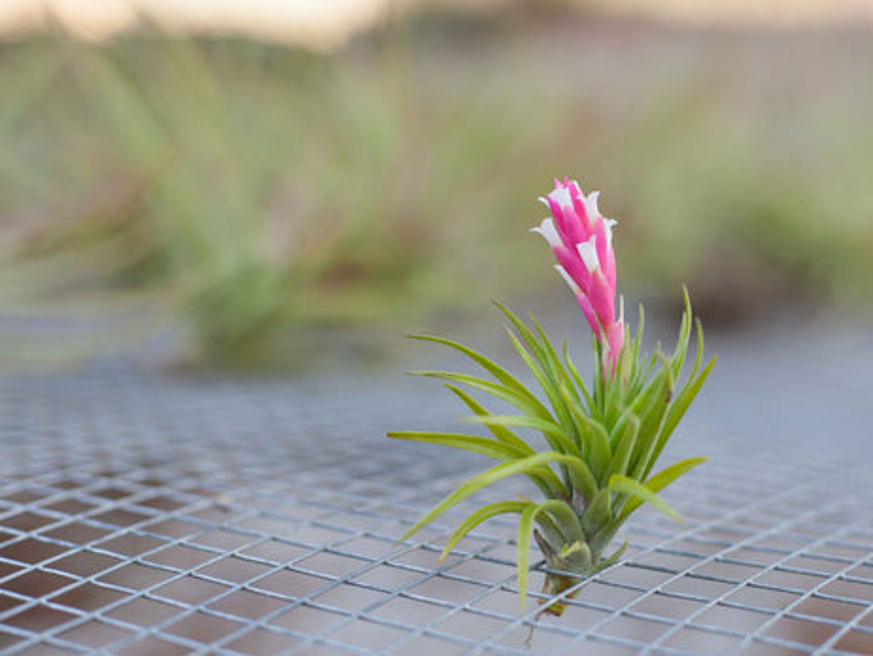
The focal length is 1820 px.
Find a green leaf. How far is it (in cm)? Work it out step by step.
Position in the image: (482, 484)
Opposite edges: (401, 535), (558, 452)
Size in pixels = sqrt((558 - 401)**2 + (535 - 452)**2) = 178 px
True size ~ 3.5 cm
Distance from the camera = focal length * true size / size in pixels = 1820 * 3.5 / 178 = 35.8 cm
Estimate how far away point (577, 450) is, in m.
0.387
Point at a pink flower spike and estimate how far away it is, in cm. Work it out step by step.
Position in the image: (586, 261)
Opposite edges: (558, 178), (615, 371)
Size in pixels = sqrt((615 - 558)**2 + (371 - 178)**2) = 201 px
True size ~ 4.1 cm
Distance from the camera = focal length * true size / size in pixels = 1820 * 4.1 / 201 = 37.1 cm
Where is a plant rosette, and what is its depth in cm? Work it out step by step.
Position in the image: (571, 416)
Opposite edges: (545, 609), (594, 193)
Size in pixels = sqrt((594 - 545)**2 + (609 - 193)**2) = 419 px
True size ~ 8.9 cm
Distance from the camera = focal length * true size / size in pixels = 1820 * 8.9 / 419 = 38.7 cm
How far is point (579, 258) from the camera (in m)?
0.366
